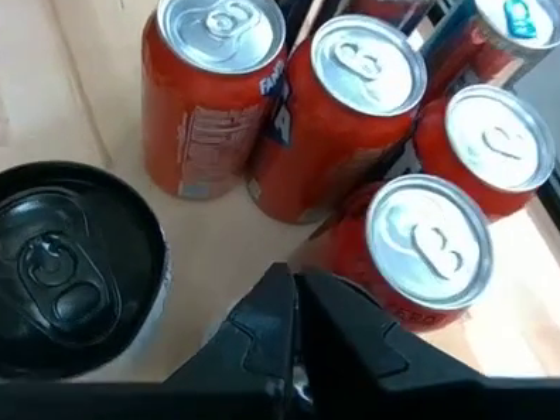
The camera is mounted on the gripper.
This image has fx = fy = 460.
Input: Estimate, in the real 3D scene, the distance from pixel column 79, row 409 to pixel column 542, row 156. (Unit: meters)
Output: 0.227 m
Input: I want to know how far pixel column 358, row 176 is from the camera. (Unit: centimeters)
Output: 23.7 cm
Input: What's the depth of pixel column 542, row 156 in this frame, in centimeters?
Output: 21.2 cm
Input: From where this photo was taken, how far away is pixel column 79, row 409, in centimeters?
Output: 3.3 cm
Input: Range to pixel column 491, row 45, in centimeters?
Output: 22.7 cm
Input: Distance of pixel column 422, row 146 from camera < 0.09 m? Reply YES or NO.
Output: NO
